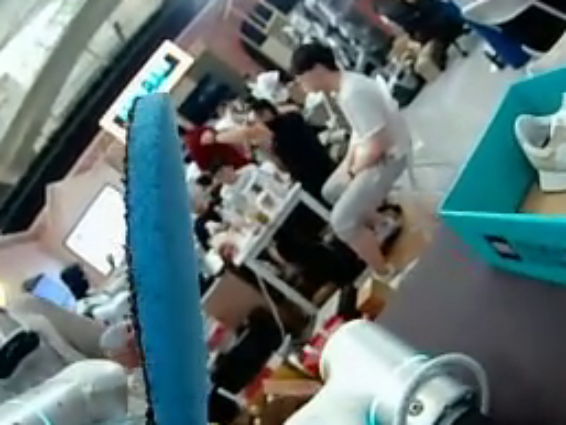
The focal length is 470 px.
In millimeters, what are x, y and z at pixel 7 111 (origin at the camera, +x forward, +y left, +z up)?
(6096, 4121, 1666)

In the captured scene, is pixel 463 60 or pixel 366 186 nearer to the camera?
pixel 366 186

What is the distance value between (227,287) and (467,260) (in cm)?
201.7

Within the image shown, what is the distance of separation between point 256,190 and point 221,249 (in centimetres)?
47.6

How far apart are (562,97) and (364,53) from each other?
4.23 metres

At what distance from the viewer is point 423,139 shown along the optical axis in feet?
11.87

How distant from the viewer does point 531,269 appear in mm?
601

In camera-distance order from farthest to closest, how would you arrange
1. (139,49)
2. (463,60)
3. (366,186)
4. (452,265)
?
(139,49)
(463,60)
(366,186)
(452,265)

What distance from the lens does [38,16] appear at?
5.76 metres

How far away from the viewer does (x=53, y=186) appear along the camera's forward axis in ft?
22.82

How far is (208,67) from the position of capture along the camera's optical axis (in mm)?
6844

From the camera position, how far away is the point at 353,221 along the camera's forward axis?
7.707 feet

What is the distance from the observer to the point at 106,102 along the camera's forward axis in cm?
709.3

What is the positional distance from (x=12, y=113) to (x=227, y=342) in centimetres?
573.0

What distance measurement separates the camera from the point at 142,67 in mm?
7012

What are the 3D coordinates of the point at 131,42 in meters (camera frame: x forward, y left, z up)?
(6.937, 2.360, 2.824)

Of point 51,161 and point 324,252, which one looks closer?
point 324,252
